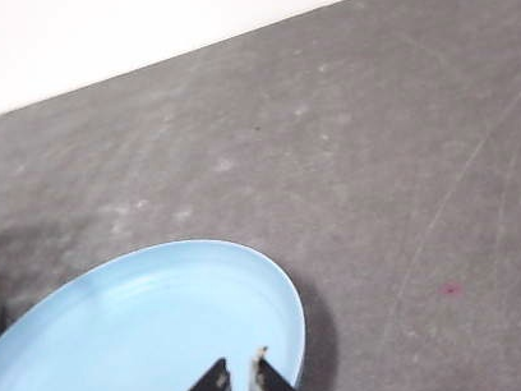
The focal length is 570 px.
Q1. Determine whether the gripper lies to the right or left of the blue plate near [91, 368] in image coordinates.
A1. right

Q2. Would advancing the gripper 310mm along its pointing direction carry the fingertips beyond the point level with the blue plate near [91, 368]?
A2. yep

